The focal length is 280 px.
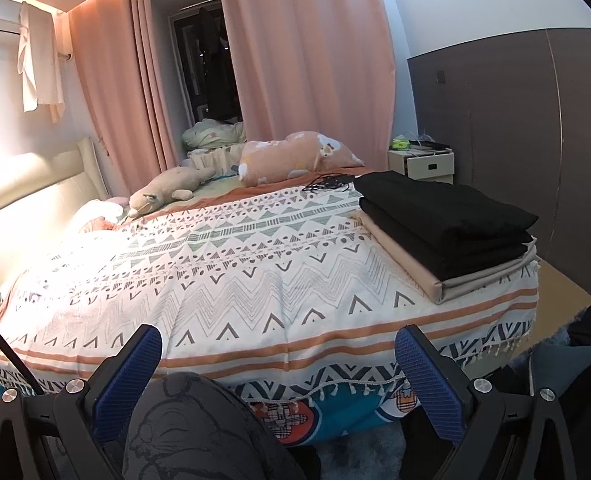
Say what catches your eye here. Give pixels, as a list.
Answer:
- folded clothes (445, 222)

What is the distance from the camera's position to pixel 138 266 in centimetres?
64.2

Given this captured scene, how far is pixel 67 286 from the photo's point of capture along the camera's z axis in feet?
1.880

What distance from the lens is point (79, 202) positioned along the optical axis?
4.545ft

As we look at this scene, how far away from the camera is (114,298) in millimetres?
510

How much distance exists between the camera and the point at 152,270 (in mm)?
608

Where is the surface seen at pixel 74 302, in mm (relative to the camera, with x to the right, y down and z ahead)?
(-525, 147, 504)

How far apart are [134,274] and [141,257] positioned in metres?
0.097

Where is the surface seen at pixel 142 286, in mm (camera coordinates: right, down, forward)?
(-335, 101, 543)

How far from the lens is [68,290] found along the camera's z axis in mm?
555

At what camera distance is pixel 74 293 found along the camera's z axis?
1.777 feet

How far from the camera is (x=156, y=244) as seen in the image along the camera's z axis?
2.473 ft
